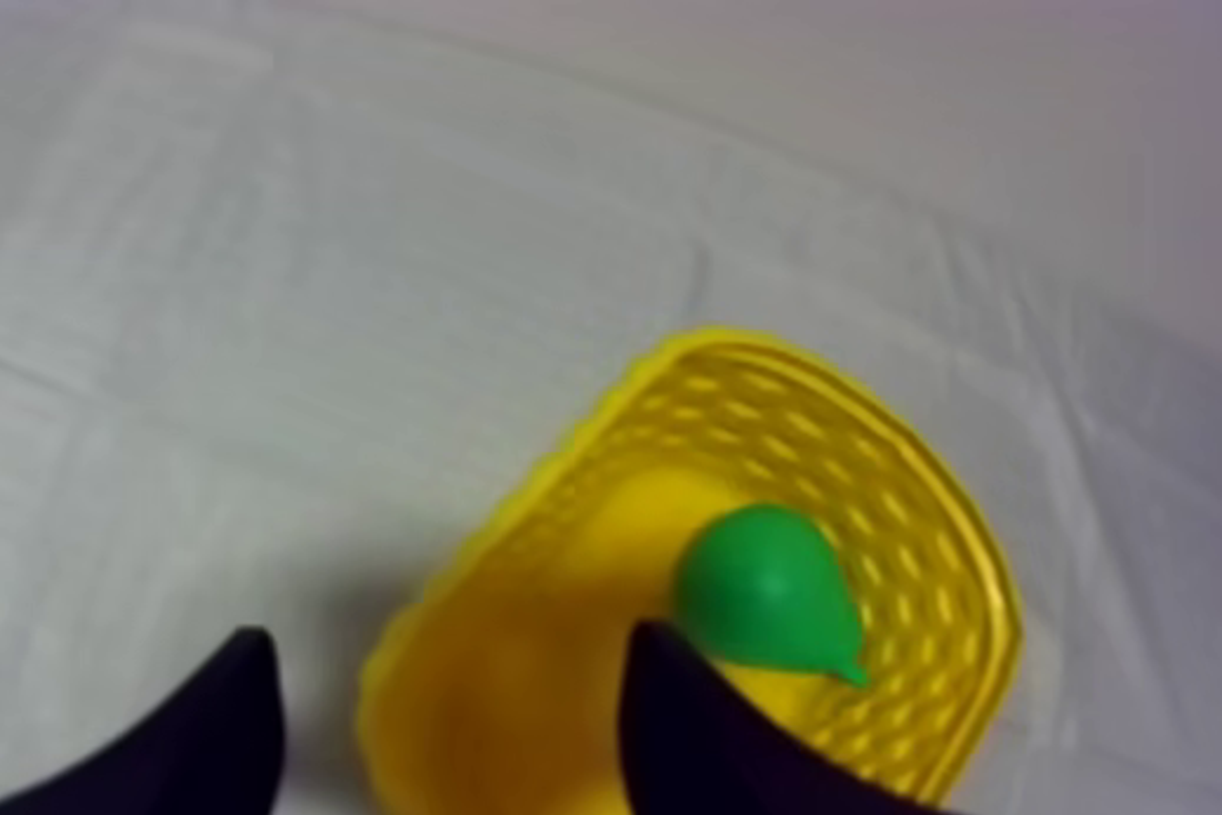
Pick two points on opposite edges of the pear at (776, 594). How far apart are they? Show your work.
Physical size ≈ 6.3 cm
Edge pixels: (764, 667), (792, 509)
Size in the image = √((792 - 764)² + (667 - 509)²) = 160 px
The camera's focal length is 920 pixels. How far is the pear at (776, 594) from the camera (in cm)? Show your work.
Distance from the camera = focal length · physical size / size in the image = 920 · 6.3 / 160 = 36.2 cm
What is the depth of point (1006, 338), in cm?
42.3
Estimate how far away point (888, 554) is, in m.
0.33
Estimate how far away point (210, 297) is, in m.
0.38
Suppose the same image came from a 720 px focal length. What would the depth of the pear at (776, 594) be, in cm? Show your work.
Distance from the camera = focal length · physical size / size in the image = 720 · 6.3 / 160 = 28.4 cm
